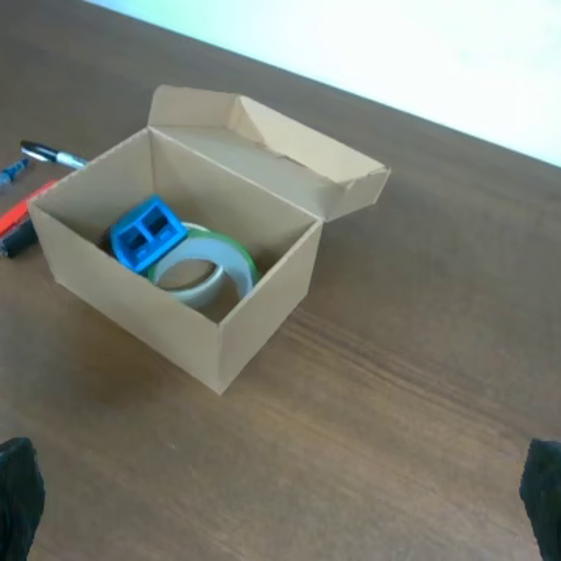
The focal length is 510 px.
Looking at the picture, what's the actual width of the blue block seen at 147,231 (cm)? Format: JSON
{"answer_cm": 5.5}
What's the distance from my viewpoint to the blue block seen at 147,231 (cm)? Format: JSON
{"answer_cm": 40.0}
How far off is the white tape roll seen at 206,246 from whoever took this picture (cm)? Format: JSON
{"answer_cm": 42.0}
